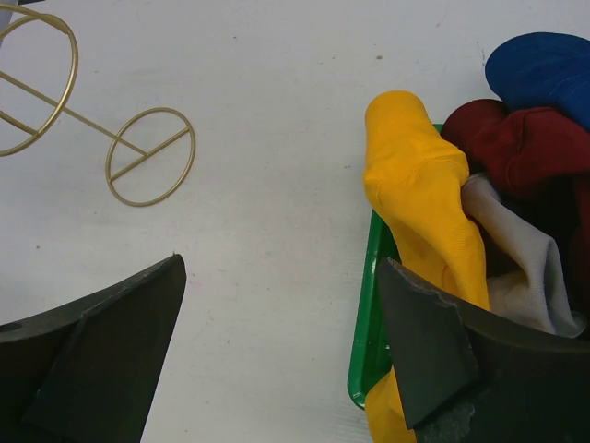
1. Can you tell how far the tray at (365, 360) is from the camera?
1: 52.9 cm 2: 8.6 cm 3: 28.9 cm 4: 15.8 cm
3
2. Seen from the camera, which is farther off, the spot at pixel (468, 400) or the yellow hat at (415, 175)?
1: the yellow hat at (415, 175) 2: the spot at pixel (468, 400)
1
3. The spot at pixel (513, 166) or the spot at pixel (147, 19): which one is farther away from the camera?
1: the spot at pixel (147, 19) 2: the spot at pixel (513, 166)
1
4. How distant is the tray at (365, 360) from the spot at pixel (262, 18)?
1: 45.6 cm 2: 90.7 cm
1
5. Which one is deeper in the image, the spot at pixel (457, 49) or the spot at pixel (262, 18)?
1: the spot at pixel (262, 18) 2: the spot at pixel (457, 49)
1
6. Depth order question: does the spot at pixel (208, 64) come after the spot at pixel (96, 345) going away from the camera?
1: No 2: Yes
2
